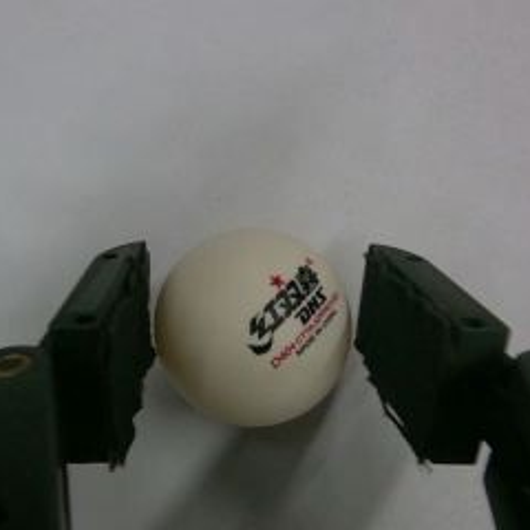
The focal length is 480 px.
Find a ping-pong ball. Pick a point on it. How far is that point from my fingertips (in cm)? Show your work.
Where the fingertips would meet: at (252, 297), depth ≈ 11.4 cm
Ping-pong ball: at (252, 325), depth ≈ 7.3 cm
Ahead = object depth - fingertip depth = 7.3 - 11.4 = -4.1 cm
Right of the fingertips ≈ -0.3 cm
Down from the fingertips ≈ 0.2 cm
Straight-line distance = sqrt(ahead^2 + right^2 + down^2) = sqrt((-4.1)^2 + (-0.3)^2 + 0.2^2) = 4.1 cm
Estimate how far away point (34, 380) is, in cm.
6.3
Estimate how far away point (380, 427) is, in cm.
11.2
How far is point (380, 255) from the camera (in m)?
0.094
